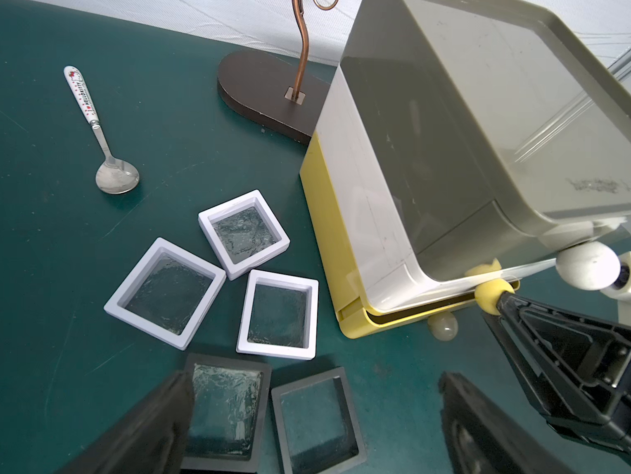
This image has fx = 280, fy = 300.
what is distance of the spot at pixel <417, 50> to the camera Depth: 156 mm.
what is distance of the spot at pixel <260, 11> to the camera Depth: 414 mm.
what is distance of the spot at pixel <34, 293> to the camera Depth: 223 mm.
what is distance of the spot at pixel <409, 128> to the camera Depth: 166 mm.
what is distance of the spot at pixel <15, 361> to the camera Depth: 203 mm.
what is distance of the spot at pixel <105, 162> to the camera Depth: 276 mm.
